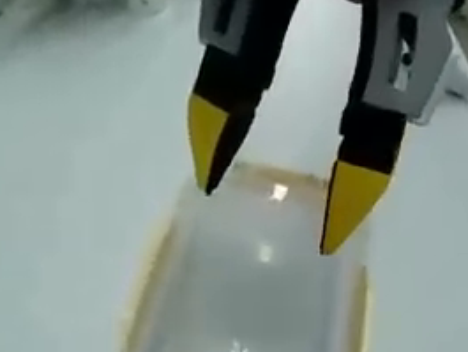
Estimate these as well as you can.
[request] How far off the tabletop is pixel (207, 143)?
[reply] 11.8 cm.
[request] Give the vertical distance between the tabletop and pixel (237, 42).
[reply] 16.1 cm.
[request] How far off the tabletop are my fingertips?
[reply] 10.7 cm.
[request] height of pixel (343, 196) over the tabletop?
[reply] 12.7 cm.
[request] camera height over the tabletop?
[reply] 23.7 cm.
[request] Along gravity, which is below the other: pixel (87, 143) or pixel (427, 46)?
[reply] Pixel (87, 143).
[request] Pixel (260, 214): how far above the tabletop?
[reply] 0.0 cm.
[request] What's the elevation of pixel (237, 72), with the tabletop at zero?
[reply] 14.8 cm.
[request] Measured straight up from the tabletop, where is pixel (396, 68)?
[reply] 17.4 cm.
